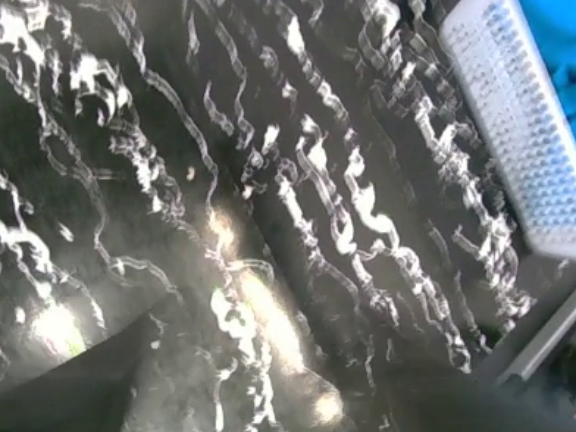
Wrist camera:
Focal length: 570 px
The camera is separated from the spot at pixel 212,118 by 44.9cm.
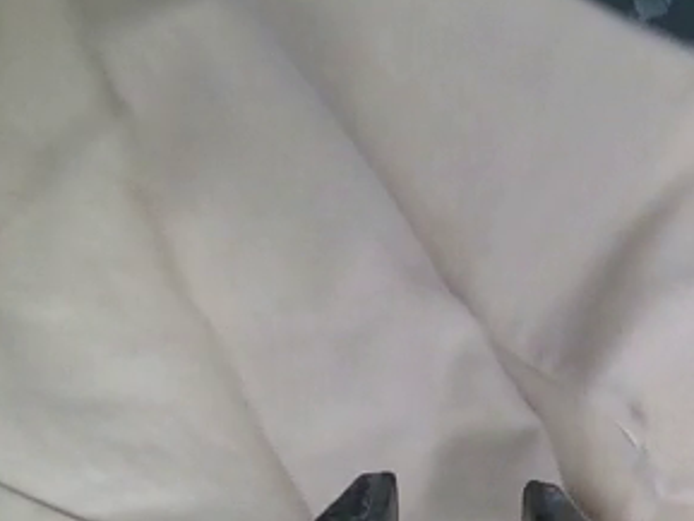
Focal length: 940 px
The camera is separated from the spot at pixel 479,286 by 25.4cm.
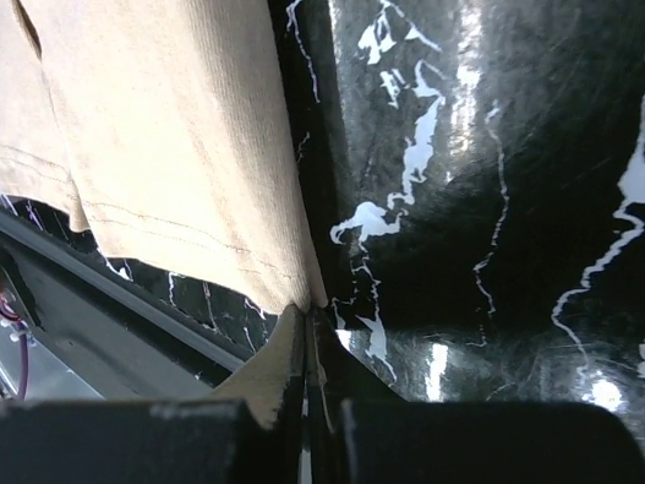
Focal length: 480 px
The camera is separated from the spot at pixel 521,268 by 9.9cm.
